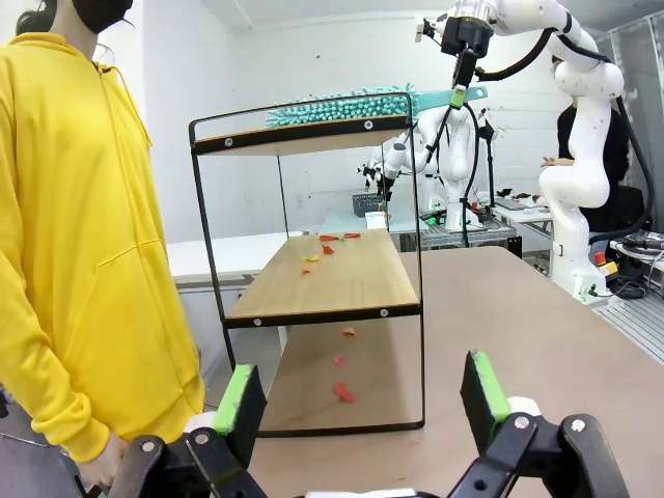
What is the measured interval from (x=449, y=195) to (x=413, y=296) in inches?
72.08

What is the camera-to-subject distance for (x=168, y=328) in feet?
1.92

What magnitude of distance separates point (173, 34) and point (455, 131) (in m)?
1.88

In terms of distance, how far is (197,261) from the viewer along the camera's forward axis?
1.45 metres

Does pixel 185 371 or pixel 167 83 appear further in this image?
pixel 167 83

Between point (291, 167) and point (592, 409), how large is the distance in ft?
11.56

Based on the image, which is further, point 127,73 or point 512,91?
point 512,91

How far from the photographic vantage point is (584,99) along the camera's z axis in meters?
0.81

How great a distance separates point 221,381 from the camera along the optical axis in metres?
2.12

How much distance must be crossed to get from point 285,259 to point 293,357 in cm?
16.2

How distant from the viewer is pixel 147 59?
1.73m

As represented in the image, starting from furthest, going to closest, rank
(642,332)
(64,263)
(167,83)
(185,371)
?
(167,83), (642,332), (185,371), (64,263)

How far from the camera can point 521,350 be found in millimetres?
533

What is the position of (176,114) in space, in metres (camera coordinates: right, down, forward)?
(-0.992, -0.893, 2.147)

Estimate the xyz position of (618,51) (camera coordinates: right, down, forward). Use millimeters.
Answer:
(2769, -1966, 2468)

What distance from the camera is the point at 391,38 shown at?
130.77 inches

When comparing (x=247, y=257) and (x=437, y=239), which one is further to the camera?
(x=437, y=239)

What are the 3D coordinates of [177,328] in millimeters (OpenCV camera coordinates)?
(-272, 129, 615)

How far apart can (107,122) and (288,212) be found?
10.806 feet

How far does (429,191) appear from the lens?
280.3 cm

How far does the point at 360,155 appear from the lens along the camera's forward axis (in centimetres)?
360.9

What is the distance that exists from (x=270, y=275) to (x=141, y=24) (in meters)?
1.93

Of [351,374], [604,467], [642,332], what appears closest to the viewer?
[604,467]
